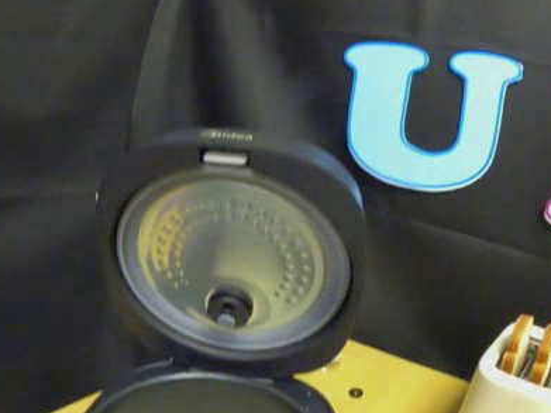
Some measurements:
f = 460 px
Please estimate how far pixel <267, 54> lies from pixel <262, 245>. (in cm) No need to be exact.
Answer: 69 cm
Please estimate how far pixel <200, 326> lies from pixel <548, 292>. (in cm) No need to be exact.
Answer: 60 cm
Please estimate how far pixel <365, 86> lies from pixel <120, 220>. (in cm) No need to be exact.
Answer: 61 cm
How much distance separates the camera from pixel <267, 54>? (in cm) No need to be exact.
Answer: 92 cm
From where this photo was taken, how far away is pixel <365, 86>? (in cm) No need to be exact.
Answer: 83 cm
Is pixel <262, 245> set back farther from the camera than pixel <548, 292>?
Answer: no
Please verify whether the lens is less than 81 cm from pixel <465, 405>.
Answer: yes
